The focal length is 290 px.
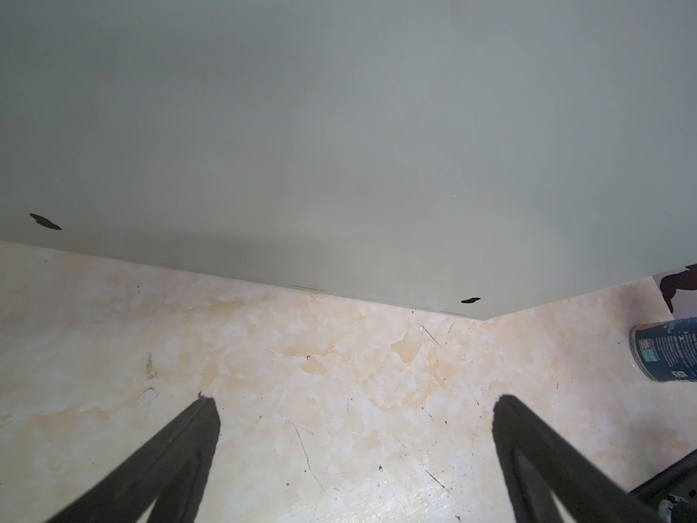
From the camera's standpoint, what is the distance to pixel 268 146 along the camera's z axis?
0.13 meters

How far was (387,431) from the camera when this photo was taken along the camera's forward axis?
315 millimetres

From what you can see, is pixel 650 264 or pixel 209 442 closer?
pixel 209 442

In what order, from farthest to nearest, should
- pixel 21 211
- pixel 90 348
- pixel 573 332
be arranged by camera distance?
pixel 573 332 → pixel 90 348 → pixel 21 211

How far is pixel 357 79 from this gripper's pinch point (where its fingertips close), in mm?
106

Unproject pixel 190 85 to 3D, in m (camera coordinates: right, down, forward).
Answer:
(-0.058, -0.061, 0.106)

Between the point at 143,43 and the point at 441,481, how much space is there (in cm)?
39.4

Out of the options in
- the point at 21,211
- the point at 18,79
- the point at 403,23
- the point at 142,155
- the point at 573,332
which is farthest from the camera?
the point at 573,332

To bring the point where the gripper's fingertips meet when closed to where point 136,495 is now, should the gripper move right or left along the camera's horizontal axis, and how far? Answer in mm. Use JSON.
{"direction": "left", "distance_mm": 46}

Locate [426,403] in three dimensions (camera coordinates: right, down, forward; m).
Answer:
(0.088, 0.149, 0.336)

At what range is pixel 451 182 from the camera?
0.14 metres

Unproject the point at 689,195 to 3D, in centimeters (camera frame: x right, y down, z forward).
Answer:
(16.8, -3.1, 14.0)

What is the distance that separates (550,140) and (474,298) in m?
0.21

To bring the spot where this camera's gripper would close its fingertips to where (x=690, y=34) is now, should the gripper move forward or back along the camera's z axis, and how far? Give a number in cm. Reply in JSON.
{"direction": "back", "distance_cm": 1.7}

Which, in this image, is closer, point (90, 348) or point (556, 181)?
point (556, 181)

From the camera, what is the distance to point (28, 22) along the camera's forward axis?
91 mm

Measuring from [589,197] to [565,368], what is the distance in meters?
0.37

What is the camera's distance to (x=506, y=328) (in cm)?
40.5

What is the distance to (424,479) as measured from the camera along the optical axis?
31.1 cm

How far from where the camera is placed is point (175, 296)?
0.962 feet

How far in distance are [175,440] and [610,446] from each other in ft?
1.77

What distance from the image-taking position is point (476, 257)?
0.720 ft

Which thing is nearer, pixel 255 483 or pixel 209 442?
pixel 209 442

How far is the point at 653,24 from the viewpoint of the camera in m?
0.08

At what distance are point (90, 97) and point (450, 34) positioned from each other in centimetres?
13.6

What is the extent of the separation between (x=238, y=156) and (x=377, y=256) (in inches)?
4.98

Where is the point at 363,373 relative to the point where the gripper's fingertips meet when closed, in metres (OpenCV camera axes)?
(0.017, 0.067, 0.230)
